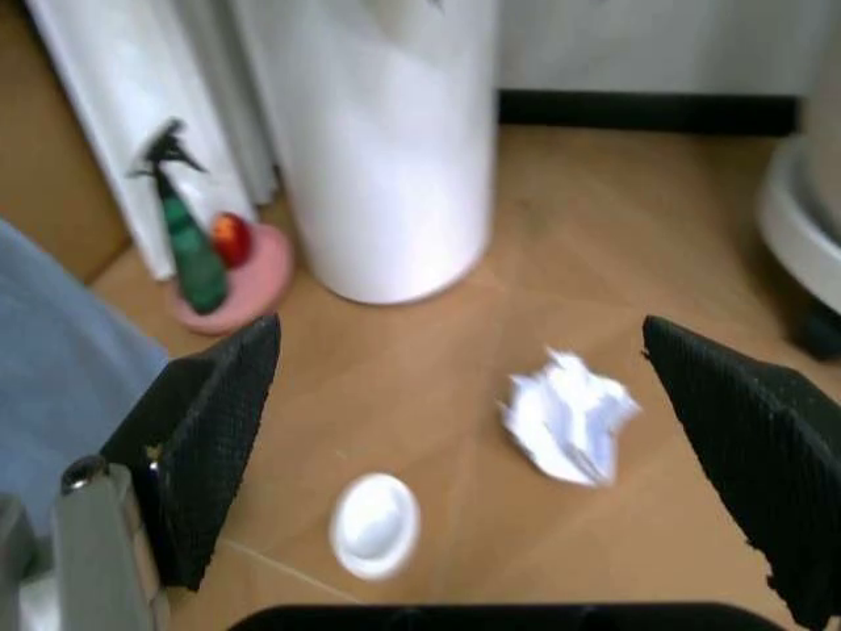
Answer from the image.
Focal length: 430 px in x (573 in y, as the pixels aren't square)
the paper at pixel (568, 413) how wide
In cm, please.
12.4 centimeters
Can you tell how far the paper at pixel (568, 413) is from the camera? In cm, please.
48.4 centimeters
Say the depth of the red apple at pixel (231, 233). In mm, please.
762 millimeters
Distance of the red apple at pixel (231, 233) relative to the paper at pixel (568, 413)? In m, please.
0.606 meters
